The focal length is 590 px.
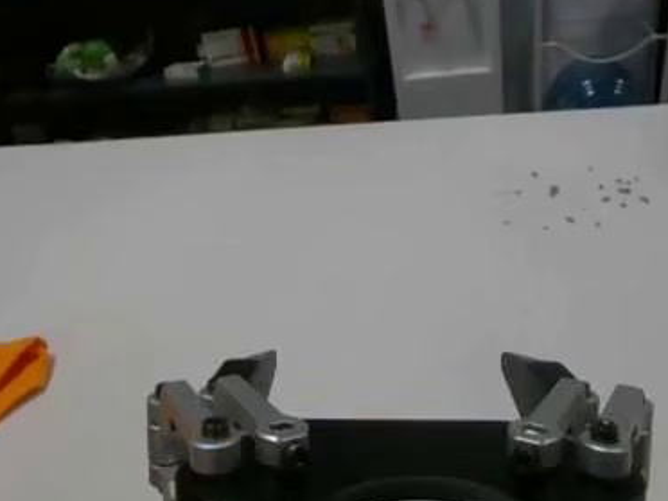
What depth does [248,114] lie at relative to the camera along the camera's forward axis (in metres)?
2.117

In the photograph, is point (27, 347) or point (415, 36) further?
point (415, 36)

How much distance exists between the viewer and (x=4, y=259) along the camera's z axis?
57.0cm

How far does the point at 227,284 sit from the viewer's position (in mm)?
472

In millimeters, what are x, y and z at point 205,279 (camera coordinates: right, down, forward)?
(-103, 23, 484)

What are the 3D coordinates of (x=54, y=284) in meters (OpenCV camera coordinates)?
(-0.240, 0.029, 0.520)

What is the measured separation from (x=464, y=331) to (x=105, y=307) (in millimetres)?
284

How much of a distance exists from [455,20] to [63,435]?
1.433 m

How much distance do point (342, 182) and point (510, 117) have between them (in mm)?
196

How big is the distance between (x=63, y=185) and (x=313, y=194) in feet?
1.011

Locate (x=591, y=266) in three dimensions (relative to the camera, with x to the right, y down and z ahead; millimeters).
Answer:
(182, 11, 407)

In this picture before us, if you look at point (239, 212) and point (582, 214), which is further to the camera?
point (239, 212)

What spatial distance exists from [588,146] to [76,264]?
47.8 cm

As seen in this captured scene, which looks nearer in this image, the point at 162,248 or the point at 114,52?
the point at 162,248

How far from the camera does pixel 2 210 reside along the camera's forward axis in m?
0.652

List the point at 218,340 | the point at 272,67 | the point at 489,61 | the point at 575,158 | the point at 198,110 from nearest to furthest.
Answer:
the point at 218,340 < the point at 575,158 < the point at 489,61 < the point at 272,67 < the point at 198,110

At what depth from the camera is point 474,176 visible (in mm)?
528

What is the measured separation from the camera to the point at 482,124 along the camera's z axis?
0.604 metres

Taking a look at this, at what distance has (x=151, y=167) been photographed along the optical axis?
668 millimetres

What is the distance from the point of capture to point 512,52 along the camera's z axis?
5.891ft

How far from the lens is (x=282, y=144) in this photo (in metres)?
0.653

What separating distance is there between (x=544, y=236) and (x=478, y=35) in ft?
4.077

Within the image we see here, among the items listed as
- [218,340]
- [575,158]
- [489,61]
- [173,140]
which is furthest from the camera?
[489,61]
